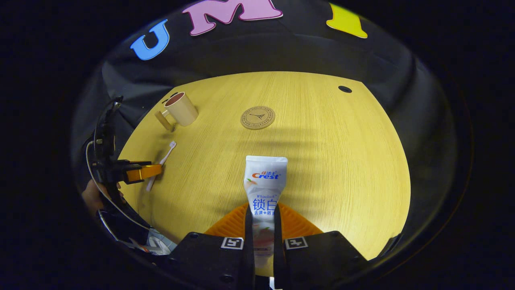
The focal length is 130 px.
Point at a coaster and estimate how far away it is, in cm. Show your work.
Location: (258, 117)
Edge pixels: (240, 118), (275, 118)
Size in pixels = 275 - 240 = 35 px
True size ≈ 9.5 cm
Distance = focal length * true size / size in pixels = 130 * 9.5 / 35 = 35.3 cm
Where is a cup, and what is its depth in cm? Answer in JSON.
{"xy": [181, 109], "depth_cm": 32.9}
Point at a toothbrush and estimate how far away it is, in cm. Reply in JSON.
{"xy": [172, 145], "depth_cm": 33.8}
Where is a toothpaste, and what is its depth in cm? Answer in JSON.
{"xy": [265, 187], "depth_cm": 13.3}
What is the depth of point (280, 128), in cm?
31.0
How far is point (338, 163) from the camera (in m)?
0.23
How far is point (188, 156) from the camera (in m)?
0.31
